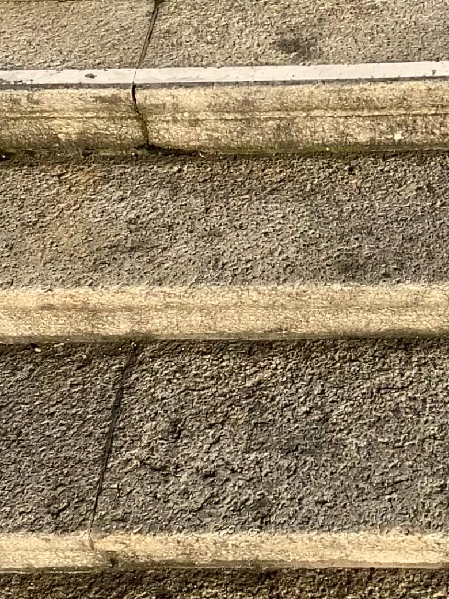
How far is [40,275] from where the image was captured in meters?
1.32

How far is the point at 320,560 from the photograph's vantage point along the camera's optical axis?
45.9 inches

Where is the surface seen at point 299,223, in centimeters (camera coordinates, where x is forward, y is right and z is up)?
(137, 11, 11)

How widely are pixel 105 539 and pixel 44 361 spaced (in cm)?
34

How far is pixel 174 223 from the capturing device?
4.58 feet

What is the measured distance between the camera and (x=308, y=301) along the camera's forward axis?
1267 millimetres

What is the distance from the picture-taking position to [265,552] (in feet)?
3.72

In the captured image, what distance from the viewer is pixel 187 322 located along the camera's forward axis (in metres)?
1.31

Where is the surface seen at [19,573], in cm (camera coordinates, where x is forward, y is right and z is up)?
(127, -28, -37)

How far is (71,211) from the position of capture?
1441 millimetres

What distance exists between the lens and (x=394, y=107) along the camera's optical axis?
1427 mm

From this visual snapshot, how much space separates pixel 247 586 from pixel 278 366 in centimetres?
31

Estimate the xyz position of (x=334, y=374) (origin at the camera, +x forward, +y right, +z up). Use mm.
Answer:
(1307, 158, -108)

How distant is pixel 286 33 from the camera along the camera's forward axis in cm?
154
